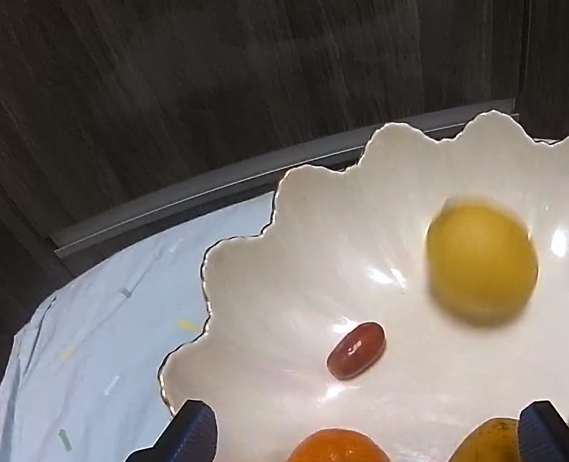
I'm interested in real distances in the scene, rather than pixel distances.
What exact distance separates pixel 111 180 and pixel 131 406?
11.22 inches

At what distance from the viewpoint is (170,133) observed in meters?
0.431

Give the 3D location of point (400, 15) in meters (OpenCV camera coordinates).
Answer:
(0.099, -0.206, 0.369)

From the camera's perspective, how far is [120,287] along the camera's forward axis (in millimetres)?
314

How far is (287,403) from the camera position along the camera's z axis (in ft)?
0.659

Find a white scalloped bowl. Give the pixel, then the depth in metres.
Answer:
(300, 246), 0.233 metres

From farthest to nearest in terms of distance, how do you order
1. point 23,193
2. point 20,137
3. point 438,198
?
point 23,193, point 20,137, point 438,198

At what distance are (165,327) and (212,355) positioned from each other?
0.315 feet

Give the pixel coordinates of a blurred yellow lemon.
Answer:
(480, 263)

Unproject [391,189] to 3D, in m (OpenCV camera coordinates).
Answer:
(0.060, -0.024, 0.242)

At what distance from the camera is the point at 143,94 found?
397mm

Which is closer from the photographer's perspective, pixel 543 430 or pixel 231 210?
pixel 543 430

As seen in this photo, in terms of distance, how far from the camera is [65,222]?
482 mm

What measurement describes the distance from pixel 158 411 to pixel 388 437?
0.133 m

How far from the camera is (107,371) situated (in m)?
0.264

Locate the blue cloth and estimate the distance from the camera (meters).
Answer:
(85, 374), 0.267 meters

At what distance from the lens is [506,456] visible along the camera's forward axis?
0.127 metres

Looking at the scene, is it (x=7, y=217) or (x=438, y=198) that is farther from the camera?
(x=7, y=217)

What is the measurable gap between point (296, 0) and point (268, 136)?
0.478 feet

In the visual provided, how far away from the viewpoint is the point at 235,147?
1.493 feet
